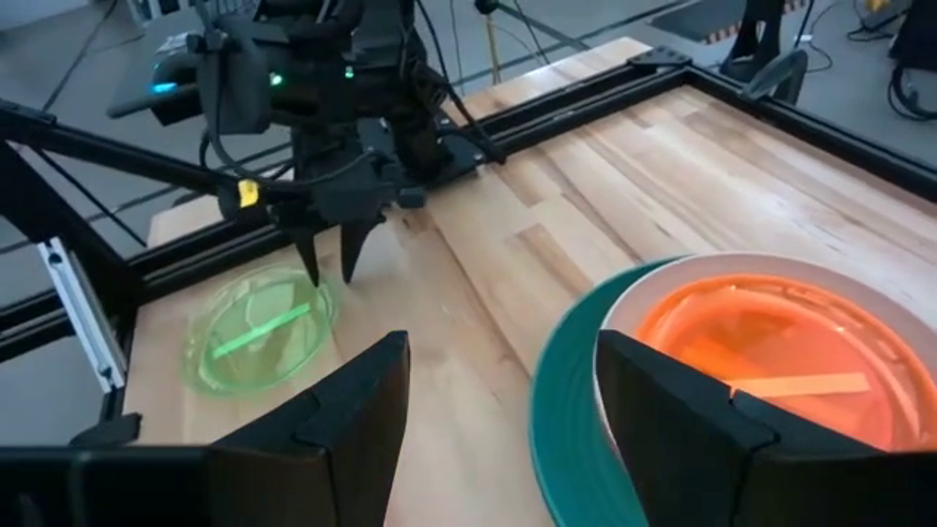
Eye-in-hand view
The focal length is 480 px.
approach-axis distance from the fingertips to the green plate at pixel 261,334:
30.6 centimeters
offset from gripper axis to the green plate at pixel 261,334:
20.9 centimeters left / 16.6 centimeters down
